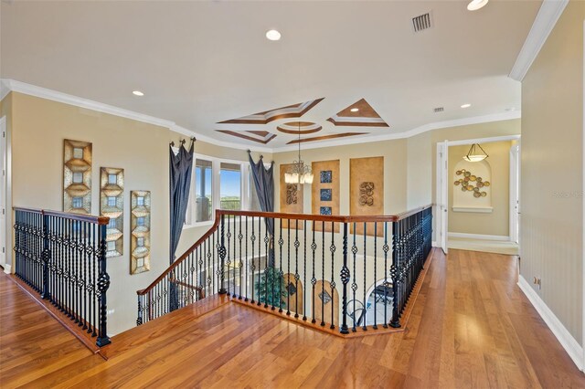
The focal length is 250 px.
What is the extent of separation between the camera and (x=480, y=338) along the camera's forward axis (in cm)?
208

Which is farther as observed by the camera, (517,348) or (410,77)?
(410,77)

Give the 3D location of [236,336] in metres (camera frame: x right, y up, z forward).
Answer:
(-0.48, -1.22, 2.14)

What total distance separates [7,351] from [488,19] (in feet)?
15.6

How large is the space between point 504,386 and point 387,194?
4.97m

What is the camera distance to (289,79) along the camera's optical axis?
327cm

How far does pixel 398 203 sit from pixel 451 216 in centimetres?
204

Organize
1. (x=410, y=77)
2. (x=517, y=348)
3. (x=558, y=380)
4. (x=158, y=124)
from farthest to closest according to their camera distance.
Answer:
(x=158, y=124) > (x=410, y=77) > (x=517, y=348) > (x=558, y=380)

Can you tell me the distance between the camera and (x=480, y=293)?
2984 mm

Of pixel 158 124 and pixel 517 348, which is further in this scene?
pixel 158 124

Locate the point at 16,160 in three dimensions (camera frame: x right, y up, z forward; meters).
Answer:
(-3.72, 0.46, 3.38)

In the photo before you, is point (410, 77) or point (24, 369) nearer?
point (24, 369)

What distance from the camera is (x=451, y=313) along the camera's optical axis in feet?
8.23

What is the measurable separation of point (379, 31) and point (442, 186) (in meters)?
3.75

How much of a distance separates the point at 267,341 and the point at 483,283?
9.83 ft

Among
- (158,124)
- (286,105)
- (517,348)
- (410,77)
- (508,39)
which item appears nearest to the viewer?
(517,348)

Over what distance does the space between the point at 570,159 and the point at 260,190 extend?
6.47m

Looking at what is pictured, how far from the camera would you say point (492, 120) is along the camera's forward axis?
4637 mm

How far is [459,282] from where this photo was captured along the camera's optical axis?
3.35m

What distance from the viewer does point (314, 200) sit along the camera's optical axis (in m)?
7.42

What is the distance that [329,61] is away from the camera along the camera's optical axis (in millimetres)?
2820

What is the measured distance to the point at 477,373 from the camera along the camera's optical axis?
1682 mm

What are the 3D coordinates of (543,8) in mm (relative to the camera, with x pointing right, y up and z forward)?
(2049, 1519, 2047)
